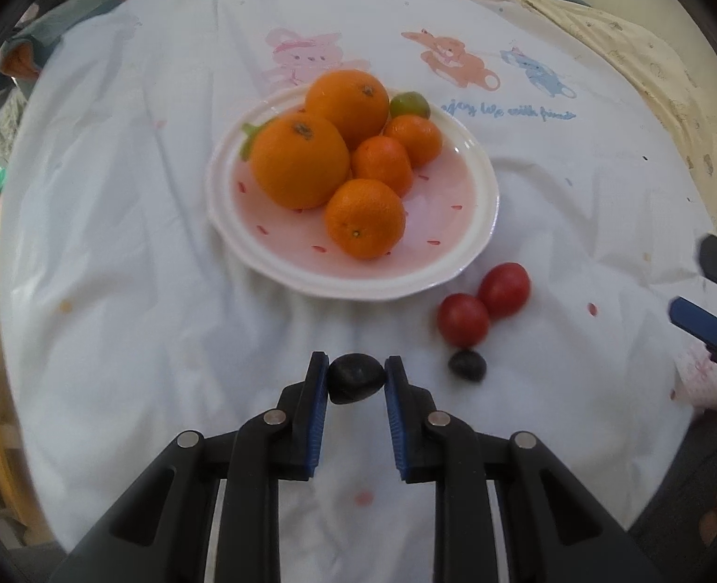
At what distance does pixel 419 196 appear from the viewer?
196 millimetres

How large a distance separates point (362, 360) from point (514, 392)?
0.108 meters

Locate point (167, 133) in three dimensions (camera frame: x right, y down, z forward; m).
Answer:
(-0.160, -0.133, 0.175)

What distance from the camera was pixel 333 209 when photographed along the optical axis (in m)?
0.149

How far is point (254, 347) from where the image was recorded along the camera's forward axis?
0.143 meters

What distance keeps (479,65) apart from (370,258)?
31.4cm

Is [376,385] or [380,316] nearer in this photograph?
[376,385]

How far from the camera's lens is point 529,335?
16.4 cm

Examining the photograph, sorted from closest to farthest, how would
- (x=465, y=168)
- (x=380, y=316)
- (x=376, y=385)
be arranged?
(x=376, y=385) → (x=380, y=316) → (x=465, y=168)

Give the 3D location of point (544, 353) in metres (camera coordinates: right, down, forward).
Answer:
(0.123, 0.041, 0.159)

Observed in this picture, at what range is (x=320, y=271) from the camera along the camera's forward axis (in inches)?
6.24

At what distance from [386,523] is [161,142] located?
1.010 ft

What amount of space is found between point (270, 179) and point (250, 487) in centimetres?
14.7

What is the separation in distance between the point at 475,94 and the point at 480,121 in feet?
0.164

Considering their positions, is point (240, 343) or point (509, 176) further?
point (509, 176)

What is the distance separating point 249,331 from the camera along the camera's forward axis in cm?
14.4

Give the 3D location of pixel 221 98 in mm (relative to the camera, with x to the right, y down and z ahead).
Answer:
(-122, -173, 193)

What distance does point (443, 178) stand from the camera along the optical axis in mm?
199

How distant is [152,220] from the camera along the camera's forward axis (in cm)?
15.1

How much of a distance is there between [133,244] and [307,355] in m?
0.134

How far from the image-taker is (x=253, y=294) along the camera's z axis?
0.498 feet

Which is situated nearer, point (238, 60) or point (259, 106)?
point (259, 106)

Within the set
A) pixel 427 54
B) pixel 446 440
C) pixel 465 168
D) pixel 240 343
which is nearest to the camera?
pixel 446 440
